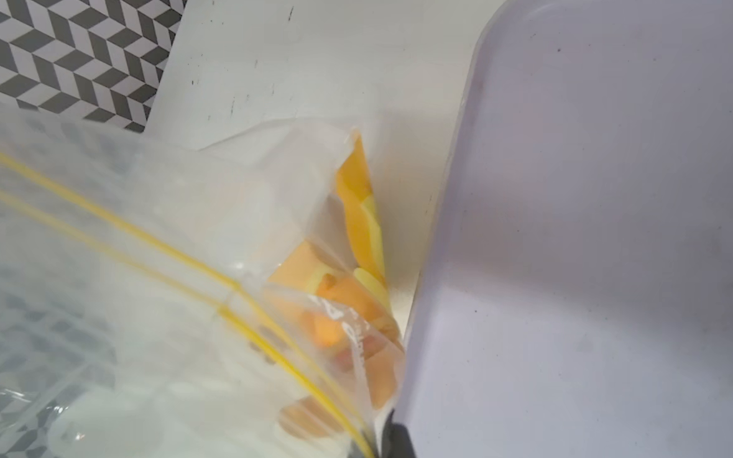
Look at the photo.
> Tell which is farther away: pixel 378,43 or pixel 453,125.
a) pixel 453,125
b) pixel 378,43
b) pixel 378,43
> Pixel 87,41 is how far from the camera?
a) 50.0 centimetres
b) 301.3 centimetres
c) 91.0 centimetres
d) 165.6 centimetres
a) 50.0 centimetres
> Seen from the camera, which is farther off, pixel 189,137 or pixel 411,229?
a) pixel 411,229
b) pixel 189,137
b) pixel 189,137
